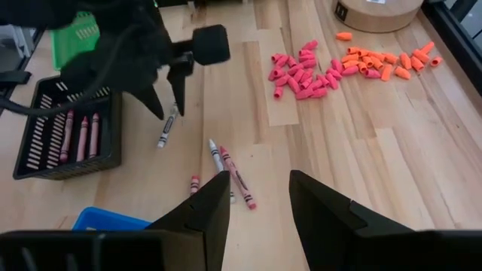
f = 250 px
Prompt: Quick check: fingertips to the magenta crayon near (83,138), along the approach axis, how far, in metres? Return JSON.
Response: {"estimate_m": 0.228}

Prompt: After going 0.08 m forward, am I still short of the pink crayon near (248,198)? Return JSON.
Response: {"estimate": true}

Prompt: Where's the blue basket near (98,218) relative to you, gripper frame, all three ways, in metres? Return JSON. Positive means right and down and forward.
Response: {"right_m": -0.154, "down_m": 0.109, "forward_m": 0.107}

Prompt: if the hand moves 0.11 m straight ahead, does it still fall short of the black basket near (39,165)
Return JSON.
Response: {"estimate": true}

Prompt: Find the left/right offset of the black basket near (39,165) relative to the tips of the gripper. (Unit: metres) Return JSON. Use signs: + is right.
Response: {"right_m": -0.263}

